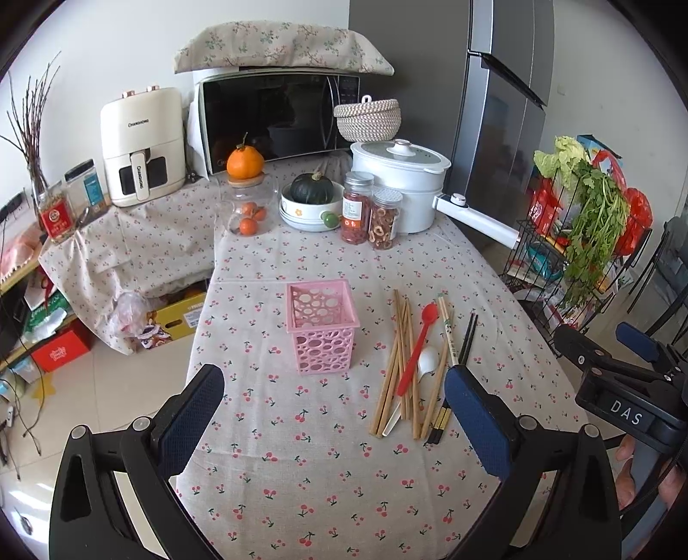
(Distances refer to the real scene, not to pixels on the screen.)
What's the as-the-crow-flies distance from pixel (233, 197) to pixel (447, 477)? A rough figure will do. Looks like 0.62 m.
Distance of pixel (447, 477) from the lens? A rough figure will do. Approximately 0.23 m.
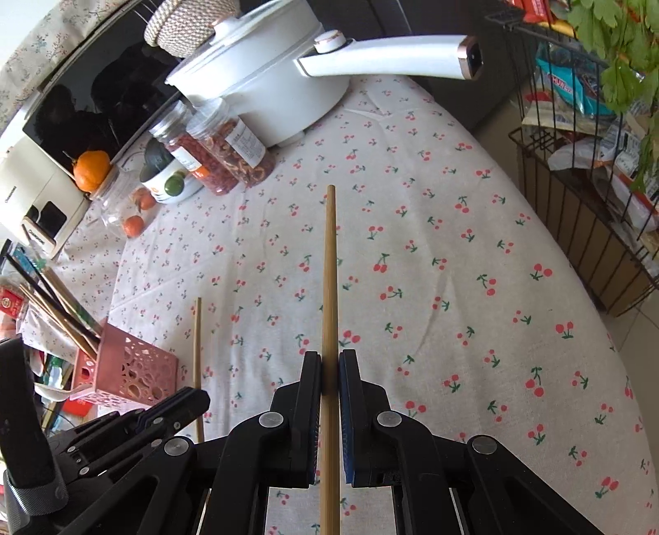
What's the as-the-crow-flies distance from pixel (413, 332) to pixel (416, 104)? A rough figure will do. Looks like 0.29 m.
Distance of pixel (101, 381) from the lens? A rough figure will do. Approximately 0.21 m.
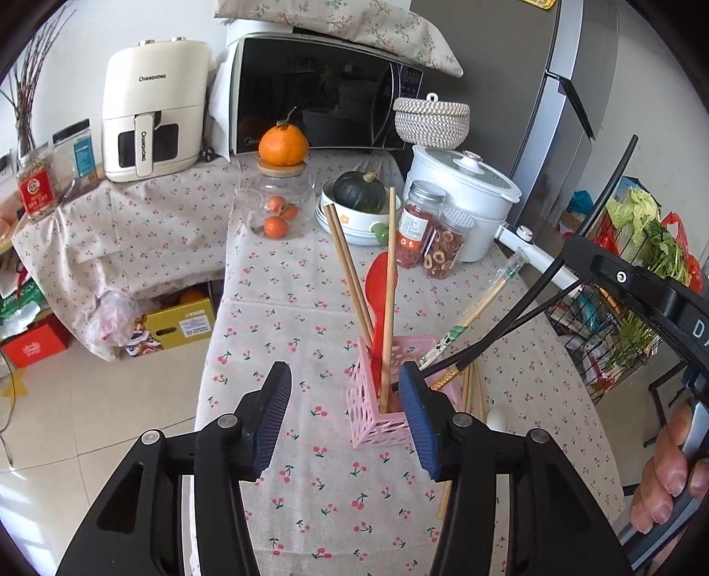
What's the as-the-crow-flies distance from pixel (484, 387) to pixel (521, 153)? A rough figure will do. Looks like 0.62 m.
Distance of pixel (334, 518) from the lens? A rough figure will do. Approximately 0.19 m.
